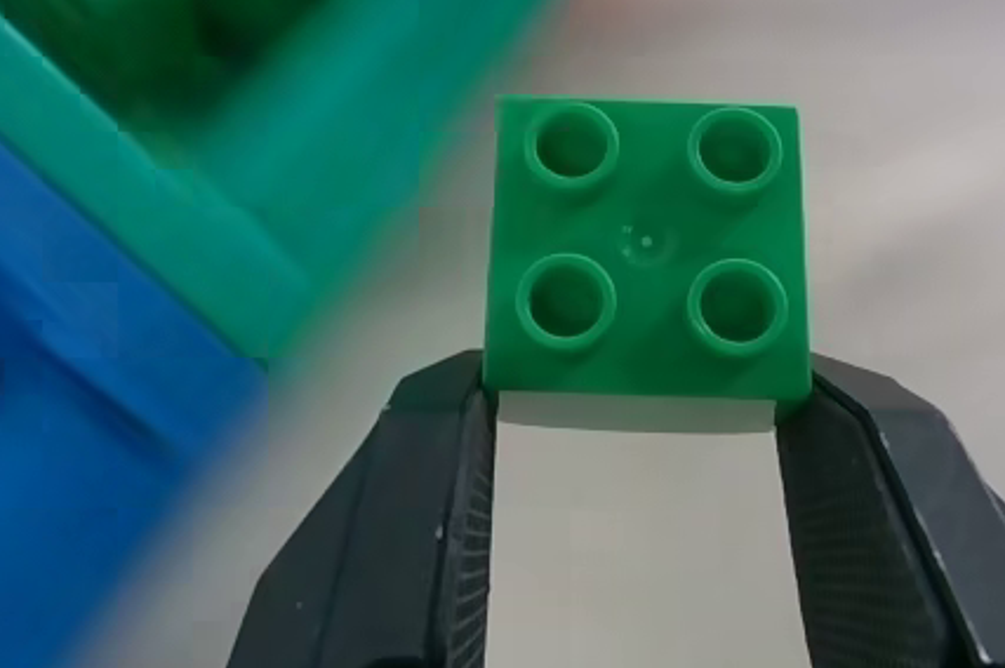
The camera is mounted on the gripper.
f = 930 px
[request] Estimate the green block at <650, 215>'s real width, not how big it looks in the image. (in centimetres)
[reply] 3.1 cm
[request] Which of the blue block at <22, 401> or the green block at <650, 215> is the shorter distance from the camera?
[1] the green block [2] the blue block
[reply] [1] the green block
